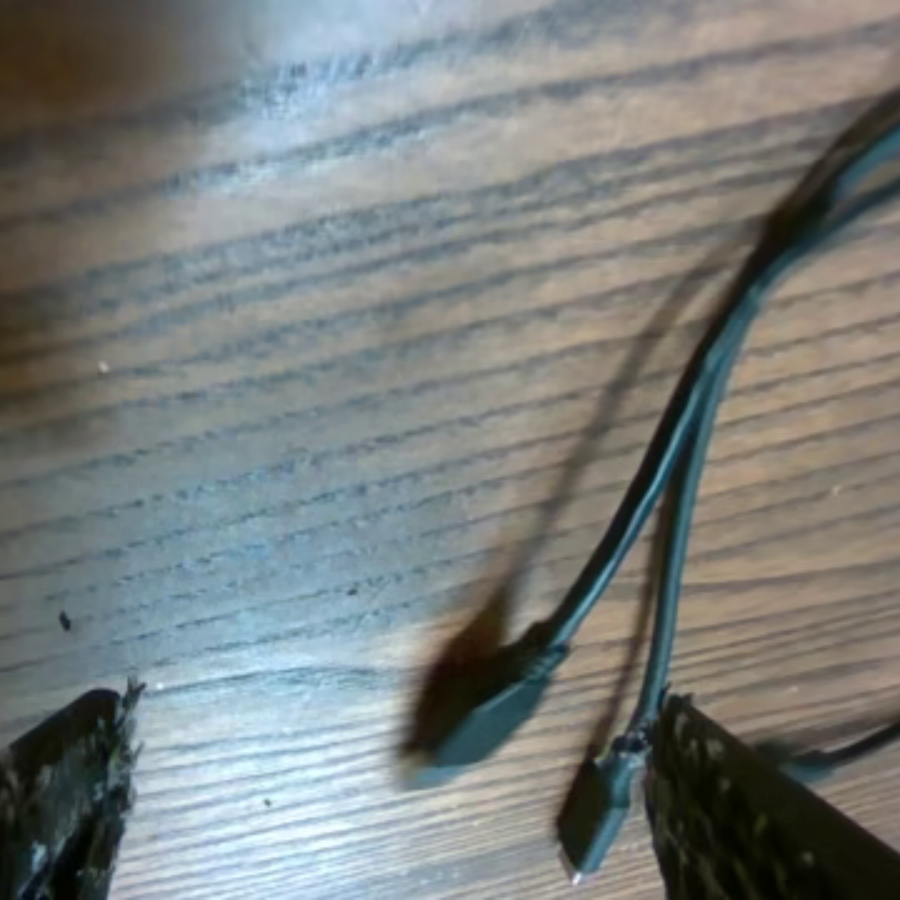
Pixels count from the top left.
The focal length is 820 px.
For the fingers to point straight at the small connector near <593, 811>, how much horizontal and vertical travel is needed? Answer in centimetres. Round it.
Right 5 cm; down 9 cm
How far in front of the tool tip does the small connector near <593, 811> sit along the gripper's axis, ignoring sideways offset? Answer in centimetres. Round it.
About 6 cm
